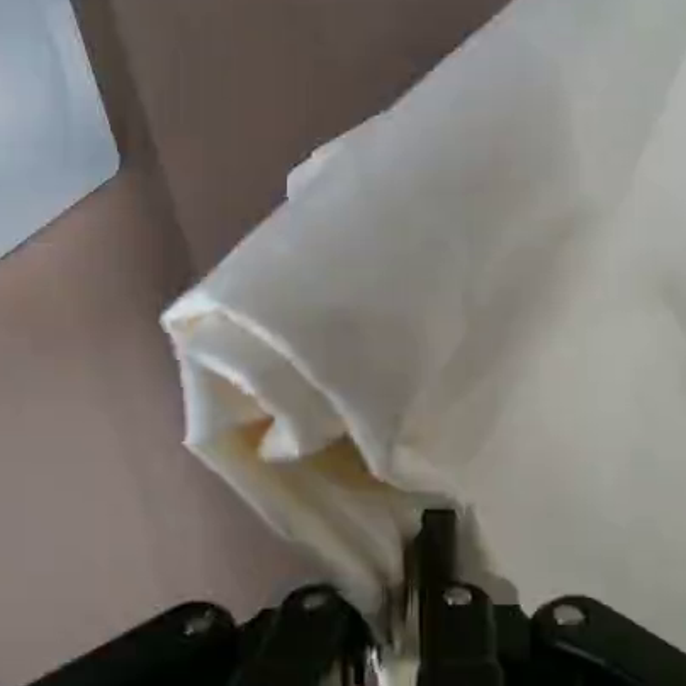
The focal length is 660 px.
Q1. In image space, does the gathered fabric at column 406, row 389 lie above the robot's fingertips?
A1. Yes.

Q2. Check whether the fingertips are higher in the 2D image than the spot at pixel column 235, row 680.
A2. Yes.

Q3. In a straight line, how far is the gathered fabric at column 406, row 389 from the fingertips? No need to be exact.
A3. 2 in.

